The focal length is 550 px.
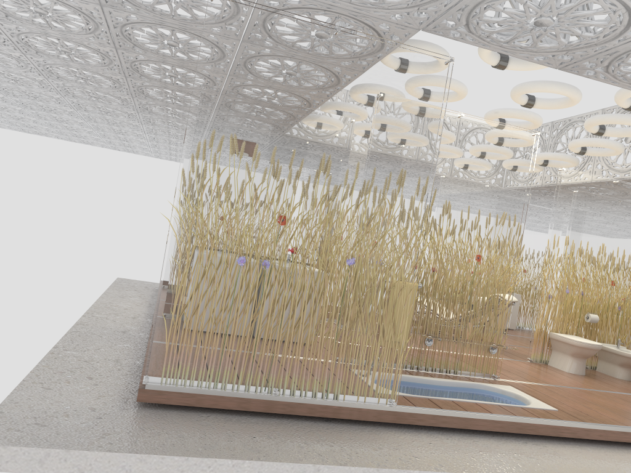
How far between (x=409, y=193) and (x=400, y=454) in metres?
1.79

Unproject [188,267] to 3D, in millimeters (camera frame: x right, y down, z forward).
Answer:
(-837, 205, 3593)

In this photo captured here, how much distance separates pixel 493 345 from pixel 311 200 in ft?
8.87

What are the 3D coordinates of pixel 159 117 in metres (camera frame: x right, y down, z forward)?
(-2.74, -2.09, 9.58)

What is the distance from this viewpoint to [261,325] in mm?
3730

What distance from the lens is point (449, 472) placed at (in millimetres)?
3378

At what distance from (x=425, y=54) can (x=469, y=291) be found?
2.55 meters

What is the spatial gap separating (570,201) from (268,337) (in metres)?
5.23

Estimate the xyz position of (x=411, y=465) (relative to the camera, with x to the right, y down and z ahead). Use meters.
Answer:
(0.59, 1.42, 3.38)

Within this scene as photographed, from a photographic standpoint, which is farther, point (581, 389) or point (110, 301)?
point (110, 301)

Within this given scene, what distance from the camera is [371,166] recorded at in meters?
3.89

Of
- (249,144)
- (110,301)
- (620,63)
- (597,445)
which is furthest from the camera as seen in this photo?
(110,301)

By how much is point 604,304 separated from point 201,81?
6372 mm

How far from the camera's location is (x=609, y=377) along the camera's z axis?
701 centimetres

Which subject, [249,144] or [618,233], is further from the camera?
[618,233]

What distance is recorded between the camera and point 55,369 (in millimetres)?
4086

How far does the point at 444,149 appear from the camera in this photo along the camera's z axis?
539 cm

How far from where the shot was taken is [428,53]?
156 inches

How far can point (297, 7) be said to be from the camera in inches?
159

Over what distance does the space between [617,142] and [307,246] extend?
560 cm

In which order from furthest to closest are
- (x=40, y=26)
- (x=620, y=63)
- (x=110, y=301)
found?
(x=110, y=301) → (x=40, y=26) → (x=620, y=63)

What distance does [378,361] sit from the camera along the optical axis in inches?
156

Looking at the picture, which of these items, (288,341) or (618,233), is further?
(618,233)
